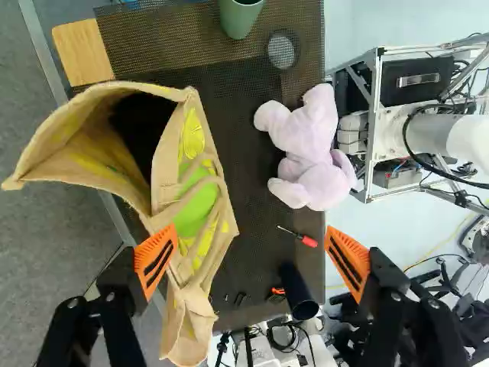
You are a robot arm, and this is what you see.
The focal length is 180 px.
1. Does the dark cylinder at x=304, y=307 measure less than 100 mm from side to side? Yes or no?
Yes.
2. The plush toy or the bag: which one is nearer the camera?
The bag.
3. how far is the red-handled screwdriver at x=306, y=240 from the plush toy at x=316, y=179 in real life
Measure in millimetres.
Roughly 323 mm.
4. The dark cylinder at x=304, y=307 is how far from the camera (millimetres)?
Roughly 580 mm.
